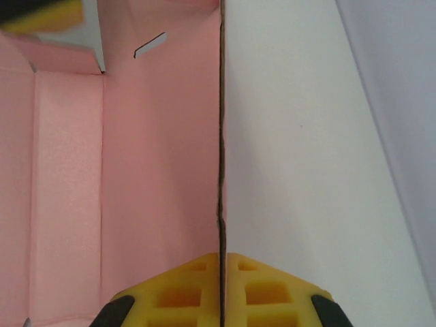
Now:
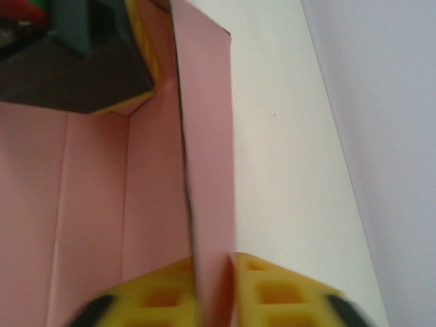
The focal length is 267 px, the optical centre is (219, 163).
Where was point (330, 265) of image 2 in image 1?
[373, 293]
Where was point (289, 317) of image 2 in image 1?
on the gripper
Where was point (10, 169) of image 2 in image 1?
[45, 171]
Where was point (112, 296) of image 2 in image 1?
on the gripper
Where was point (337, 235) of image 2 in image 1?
[383, 260]
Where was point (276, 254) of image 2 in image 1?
[302, 273]
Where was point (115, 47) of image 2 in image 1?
moved
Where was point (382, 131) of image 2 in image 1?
out of view
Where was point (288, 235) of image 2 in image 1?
[318, 254]
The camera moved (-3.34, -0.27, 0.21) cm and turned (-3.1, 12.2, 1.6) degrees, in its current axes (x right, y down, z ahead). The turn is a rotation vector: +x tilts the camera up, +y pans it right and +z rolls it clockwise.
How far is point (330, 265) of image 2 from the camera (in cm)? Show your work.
In image 1: (373, 293)
Lens distortion: small
Corrected for the turn = (373, 293) rotated by (3.1, -12.2, -1.6) degrees = (305, 262)
Disparity in x = 305 − 330 = -25 px
Pixels from centre = 305 − 219 = 86 px
Depth = (focal length × move right − pixels from centre × move ahead) ÷ disparity = (267 × (-3.34) − 86 × 0.21) ÷ (-25) = (-891.78 − 18.06) ÷ (-25) = -909.84 ÷ (-25) = 36.4 cm
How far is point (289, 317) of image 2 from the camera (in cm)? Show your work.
In image 1: it moves with the camera, so can't triangulate
Depth ≈ 5.8 cm
